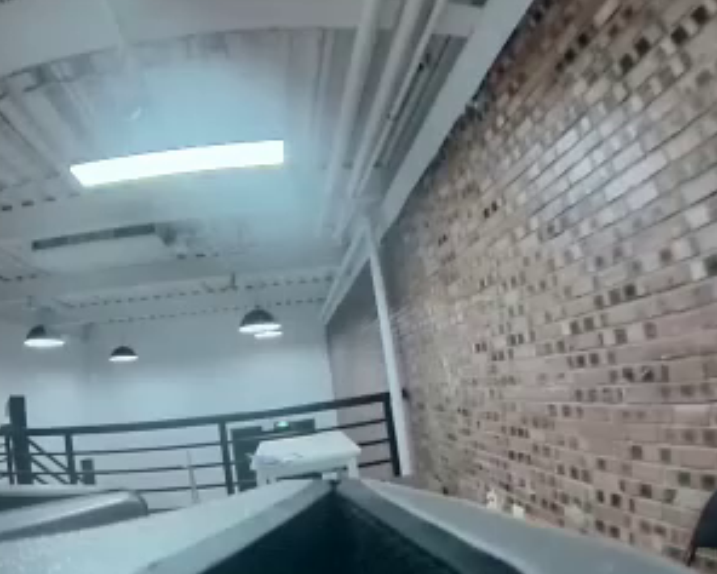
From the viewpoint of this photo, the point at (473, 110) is 1.7 metres away.
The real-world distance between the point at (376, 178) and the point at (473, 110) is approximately 1.7 metres.
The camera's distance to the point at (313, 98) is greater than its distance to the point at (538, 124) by 1.1 metres.
